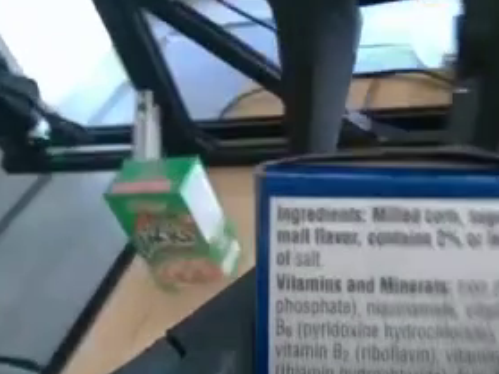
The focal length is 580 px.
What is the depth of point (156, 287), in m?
0.542
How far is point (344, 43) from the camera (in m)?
0.182
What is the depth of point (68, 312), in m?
1.654
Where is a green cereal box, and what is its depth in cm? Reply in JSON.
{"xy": [163, 201], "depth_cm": 45.5}
